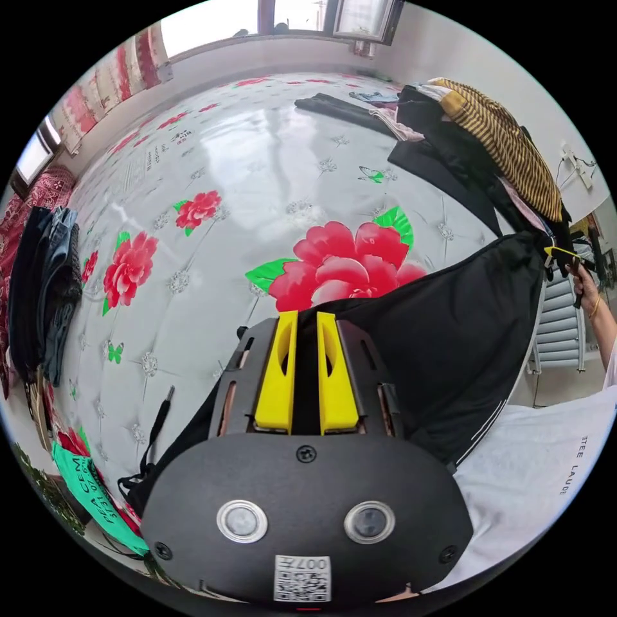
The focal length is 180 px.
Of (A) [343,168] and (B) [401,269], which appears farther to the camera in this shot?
(A) [343,168]

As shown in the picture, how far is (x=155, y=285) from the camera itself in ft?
0.700

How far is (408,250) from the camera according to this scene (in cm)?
23.3

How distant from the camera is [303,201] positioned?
24.6cm

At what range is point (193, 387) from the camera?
188 millimetres

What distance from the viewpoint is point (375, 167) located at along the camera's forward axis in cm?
27.3

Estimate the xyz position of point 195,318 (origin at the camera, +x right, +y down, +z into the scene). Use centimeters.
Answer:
(-14.7, 0.7, 20.6)

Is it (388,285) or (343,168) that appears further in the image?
(343,168)

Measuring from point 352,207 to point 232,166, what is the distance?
24.9 centimetres

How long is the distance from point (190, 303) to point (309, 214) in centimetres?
20.7

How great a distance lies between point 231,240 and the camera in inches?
9.03

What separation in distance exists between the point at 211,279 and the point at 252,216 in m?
0.111

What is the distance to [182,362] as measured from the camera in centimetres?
19.4

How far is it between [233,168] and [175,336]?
0.317 m

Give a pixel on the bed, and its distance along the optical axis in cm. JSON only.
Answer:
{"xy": [258, 167], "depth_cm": 26.3}

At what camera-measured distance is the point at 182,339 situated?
20.0cm

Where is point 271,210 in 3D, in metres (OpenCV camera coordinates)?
(-0.057, -0.152, 0.241)

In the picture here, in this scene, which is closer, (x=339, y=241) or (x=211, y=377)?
(x=211, y=377)
